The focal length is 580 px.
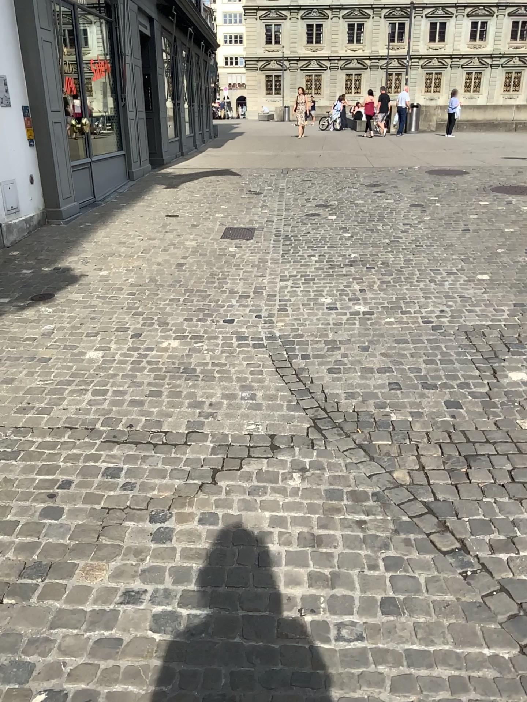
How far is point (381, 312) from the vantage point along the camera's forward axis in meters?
4.43

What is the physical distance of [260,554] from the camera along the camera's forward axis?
2158 millimetres

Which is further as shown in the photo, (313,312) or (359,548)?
(313,312)

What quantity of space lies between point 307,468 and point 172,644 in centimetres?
106

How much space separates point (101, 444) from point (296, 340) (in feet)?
5.35

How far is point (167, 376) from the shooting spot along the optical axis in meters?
3.49

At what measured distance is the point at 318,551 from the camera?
2178mm

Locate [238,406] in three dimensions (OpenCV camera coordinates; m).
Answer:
(-0.13, 0.34, 3.18)

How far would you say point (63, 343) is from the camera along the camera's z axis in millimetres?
3932

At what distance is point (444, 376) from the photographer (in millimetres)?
3461

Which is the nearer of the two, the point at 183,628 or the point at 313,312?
the point at 183,628

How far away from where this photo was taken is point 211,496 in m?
2.46

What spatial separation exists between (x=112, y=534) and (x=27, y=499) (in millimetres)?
441

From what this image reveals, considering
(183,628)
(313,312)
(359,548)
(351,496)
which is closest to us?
(183,628)

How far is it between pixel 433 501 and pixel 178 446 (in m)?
1.19

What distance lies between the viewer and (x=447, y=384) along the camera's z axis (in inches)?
133

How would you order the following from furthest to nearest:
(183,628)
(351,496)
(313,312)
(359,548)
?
1. (313,312)
2. (351,496)
3. (359,548)
4. (183,628)

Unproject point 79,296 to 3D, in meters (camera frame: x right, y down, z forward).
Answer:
(-1.49, -0.39, 4.77)

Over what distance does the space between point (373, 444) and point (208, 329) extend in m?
1.71

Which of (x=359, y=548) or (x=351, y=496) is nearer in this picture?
(x=359, y=548)

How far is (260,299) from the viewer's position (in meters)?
4.72

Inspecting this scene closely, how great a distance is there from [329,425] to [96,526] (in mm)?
1276

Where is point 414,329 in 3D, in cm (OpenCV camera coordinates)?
(107, -10, 412)
